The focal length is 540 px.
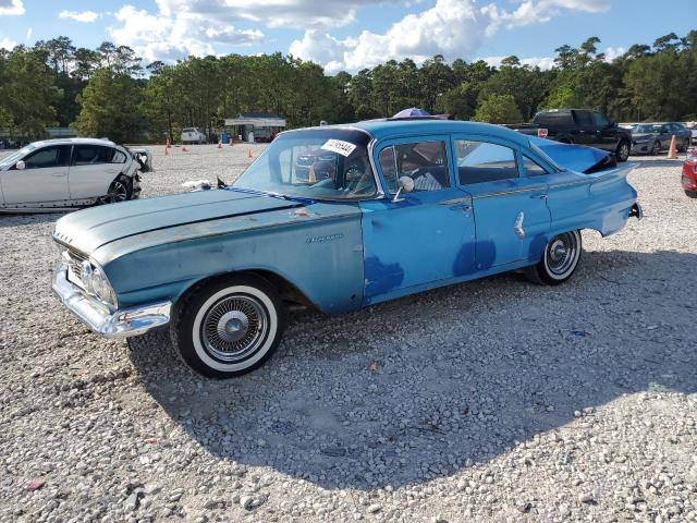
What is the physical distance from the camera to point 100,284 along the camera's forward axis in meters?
3.45

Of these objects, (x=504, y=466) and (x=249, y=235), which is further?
(x=249, y=235)

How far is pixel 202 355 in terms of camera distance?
3.60 meters

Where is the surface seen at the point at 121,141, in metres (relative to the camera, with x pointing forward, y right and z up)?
(63.19, -26.35, 13.97)

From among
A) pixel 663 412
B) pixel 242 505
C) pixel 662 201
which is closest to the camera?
pixel 242 505

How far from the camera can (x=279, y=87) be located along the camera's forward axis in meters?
79.0

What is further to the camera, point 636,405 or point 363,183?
point 363,183

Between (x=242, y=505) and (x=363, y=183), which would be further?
(x=363, y=183)

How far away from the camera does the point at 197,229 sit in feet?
11.6

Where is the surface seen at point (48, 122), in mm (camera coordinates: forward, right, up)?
(62344, -34357, 15900)

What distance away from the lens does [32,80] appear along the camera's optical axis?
195ft

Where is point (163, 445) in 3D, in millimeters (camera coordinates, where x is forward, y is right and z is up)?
(3049, -1034, -1028)

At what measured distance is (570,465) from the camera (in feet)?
9.27

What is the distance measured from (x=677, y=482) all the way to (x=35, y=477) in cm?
322

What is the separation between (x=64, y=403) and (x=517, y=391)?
9.60 ft

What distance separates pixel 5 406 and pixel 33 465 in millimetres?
793

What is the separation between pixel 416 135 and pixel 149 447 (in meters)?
3.06

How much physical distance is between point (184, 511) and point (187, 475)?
0.90 feet

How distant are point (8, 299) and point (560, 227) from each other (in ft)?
18.5

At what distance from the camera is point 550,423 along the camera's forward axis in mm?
3205

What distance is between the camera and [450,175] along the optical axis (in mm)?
4660

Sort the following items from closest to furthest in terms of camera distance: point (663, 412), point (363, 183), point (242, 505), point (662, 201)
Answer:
point (242, 505) → point (663, 412) → point (363, 183) → point (662, 201)

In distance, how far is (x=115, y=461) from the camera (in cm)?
290
